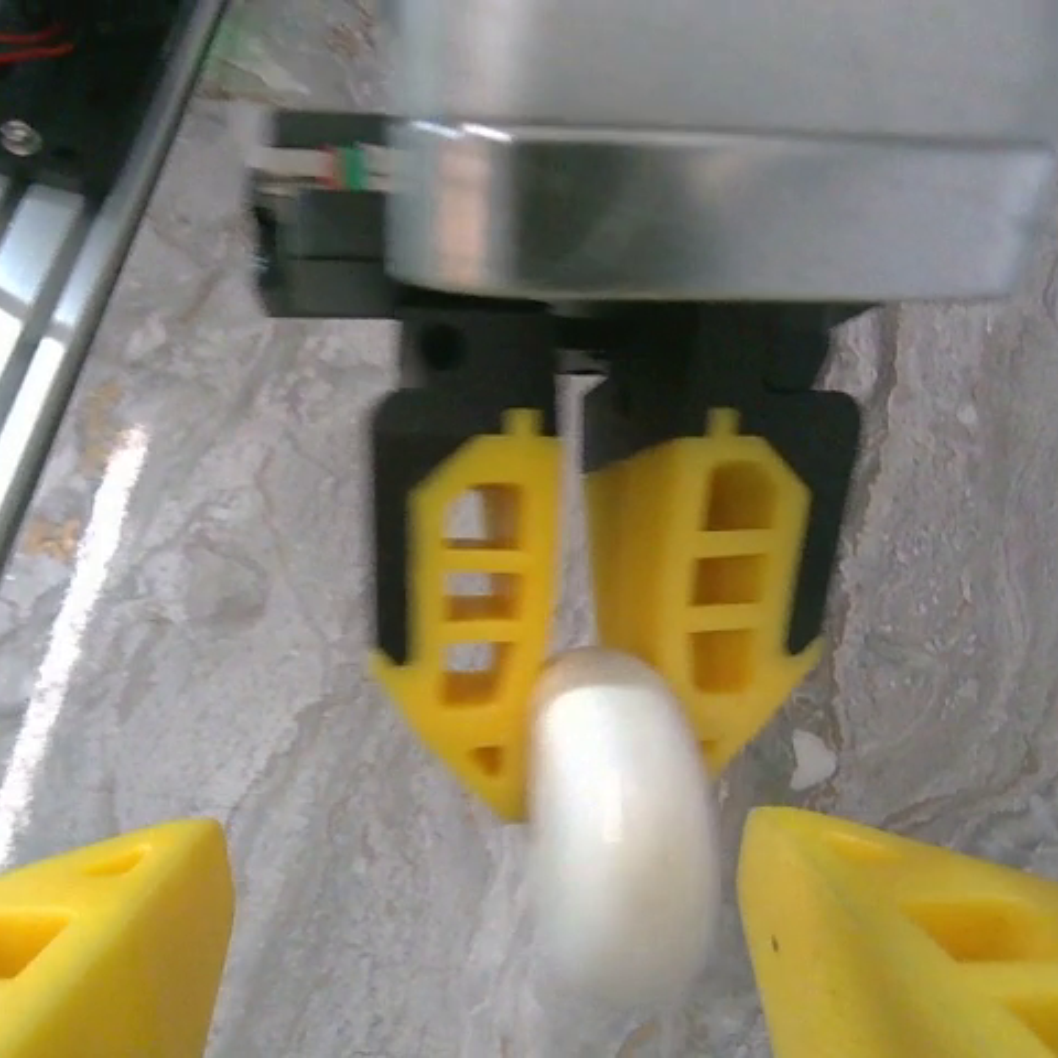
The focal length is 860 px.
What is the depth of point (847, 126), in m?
0.070
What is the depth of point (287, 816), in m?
0.277
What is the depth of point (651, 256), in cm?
7.2
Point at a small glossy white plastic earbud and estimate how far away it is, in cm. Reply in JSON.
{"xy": [622, 816], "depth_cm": 10.8}
